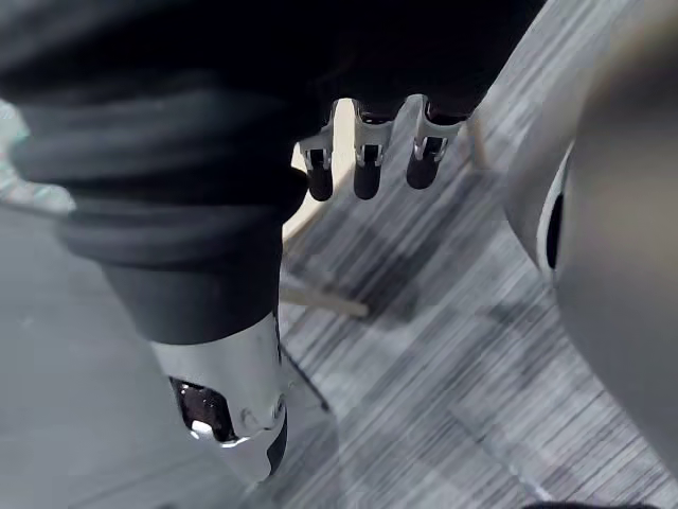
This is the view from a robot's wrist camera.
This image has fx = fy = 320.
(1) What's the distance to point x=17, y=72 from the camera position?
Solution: About 1.7 in
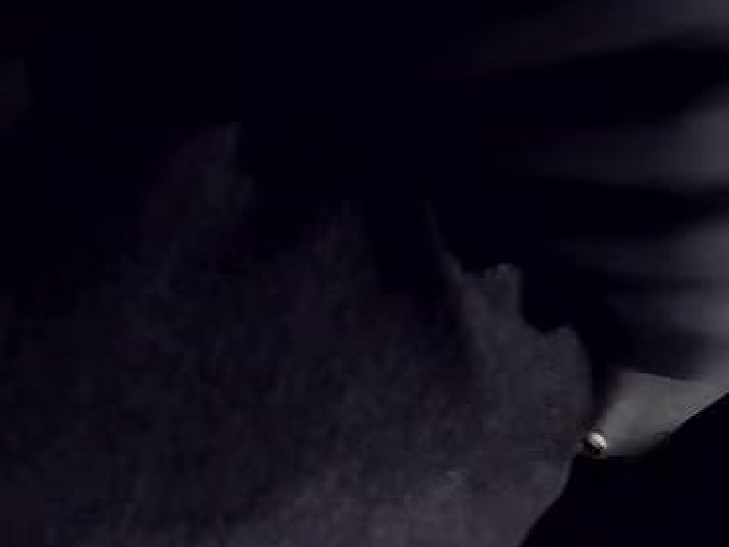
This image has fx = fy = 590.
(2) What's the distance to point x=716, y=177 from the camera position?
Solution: About 3.5 in
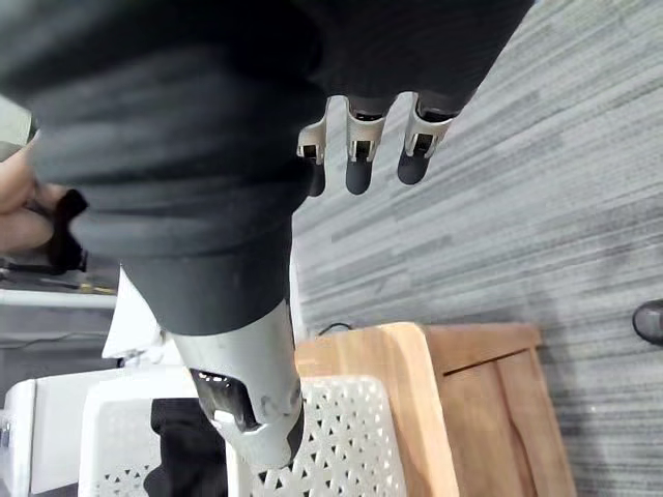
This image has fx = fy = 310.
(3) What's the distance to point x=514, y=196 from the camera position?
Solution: About 23.9 in
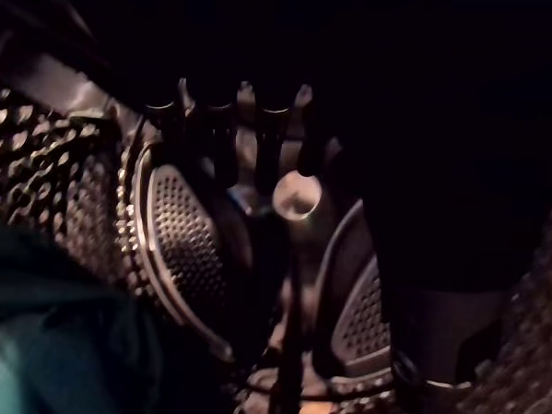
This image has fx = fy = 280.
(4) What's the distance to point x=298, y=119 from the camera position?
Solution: About 4.5 in
